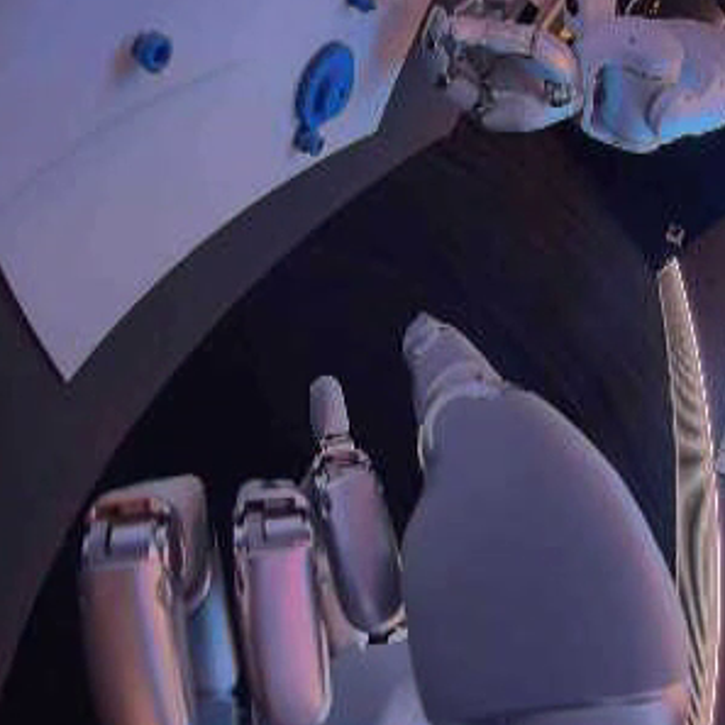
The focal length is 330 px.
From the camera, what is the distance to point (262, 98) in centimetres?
20.8

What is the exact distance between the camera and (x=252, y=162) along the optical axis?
9.66 inches

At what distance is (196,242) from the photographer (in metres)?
0.240

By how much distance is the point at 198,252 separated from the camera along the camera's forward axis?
0.858ft

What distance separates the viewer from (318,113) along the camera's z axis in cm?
25.8

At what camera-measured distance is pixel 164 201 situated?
18.6 cm

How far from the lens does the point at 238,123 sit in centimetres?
20.5

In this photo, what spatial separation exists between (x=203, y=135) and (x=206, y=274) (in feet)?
0.402

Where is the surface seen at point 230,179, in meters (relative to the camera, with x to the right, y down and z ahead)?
(-0.102, -0.114, 0.236)

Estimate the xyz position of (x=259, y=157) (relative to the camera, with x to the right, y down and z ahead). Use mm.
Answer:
(-85, -134, 249)

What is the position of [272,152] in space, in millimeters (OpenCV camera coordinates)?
(-78, -141, 259)

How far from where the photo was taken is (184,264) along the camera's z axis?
251 mm

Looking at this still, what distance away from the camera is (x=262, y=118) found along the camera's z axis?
0.222 m
